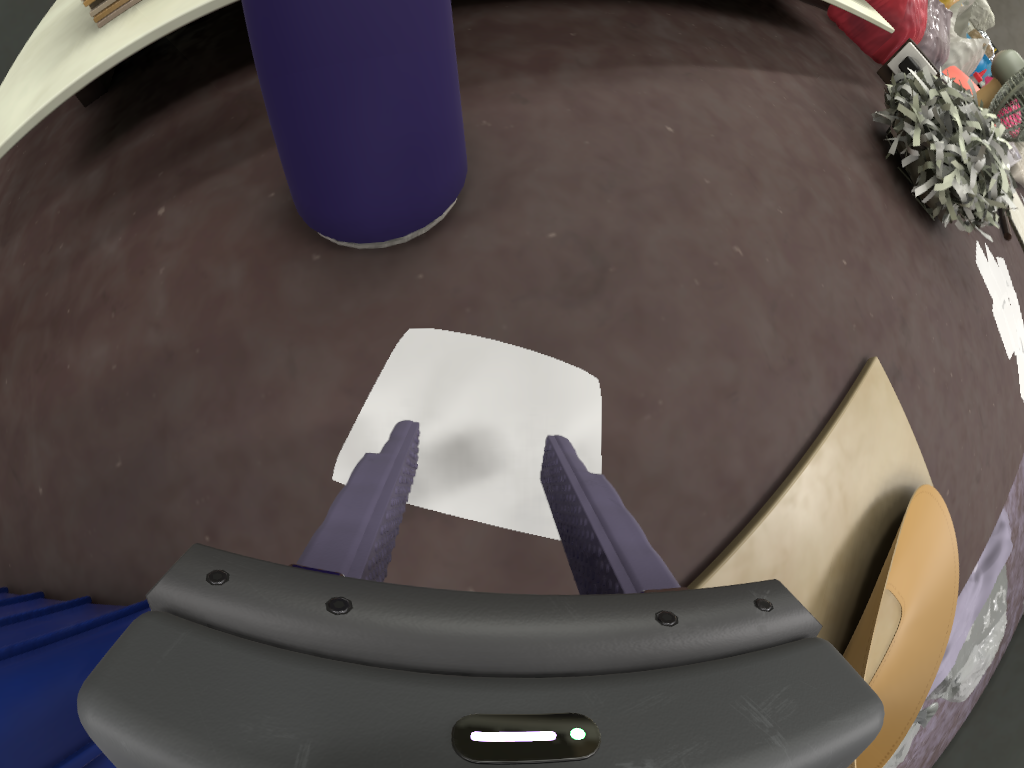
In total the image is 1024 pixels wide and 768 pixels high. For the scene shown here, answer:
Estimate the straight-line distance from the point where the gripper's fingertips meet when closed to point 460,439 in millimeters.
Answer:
38

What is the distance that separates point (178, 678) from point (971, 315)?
796mm

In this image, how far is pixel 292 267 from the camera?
248 millimetres

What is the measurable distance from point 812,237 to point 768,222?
58mm

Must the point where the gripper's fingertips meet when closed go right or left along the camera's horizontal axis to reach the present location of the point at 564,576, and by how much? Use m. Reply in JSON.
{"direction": "right", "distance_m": 0.045}

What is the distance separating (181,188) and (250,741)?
14.93 inches

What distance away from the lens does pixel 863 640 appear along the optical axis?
0.194 m

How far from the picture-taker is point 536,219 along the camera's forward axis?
0.276 metres

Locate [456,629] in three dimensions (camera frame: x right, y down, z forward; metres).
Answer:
(-0.009, 0.040, 0.062)

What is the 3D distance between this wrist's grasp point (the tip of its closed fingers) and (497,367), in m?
0.063

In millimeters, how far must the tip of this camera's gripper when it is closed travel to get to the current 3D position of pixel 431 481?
46

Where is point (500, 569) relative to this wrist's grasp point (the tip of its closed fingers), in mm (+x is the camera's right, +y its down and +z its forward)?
(8, 72, 22)

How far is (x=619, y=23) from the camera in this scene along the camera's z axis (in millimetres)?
352

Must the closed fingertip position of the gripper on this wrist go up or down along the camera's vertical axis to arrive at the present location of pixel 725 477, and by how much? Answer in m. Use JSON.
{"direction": "down", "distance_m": 0.029}

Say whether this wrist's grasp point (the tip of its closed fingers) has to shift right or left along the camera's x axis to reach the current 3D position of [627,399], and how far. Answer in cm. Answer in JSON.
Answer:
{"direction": "right", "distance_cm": 8.6}

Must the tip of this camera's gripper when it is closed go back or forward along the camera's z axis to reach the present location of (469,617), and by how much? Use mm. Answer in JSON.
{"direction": "back", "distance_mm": 140}

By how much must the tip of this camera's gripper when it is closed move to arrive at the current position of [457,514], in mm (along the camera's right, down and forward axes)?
(-16, 40, 26)

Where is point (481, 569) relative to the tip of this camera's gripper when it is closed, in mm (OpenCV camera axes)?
(-2, 72, 21)

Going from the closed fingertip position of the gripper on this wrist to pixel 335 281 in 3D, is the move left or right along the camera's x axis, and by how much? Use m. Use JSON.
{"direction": "left", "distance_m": 0.096}

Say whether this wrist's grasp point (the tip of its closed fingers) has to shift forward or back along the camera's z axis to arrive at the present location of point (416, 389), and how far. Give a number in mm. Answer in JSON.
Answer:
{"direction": "forward", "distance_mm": 37}
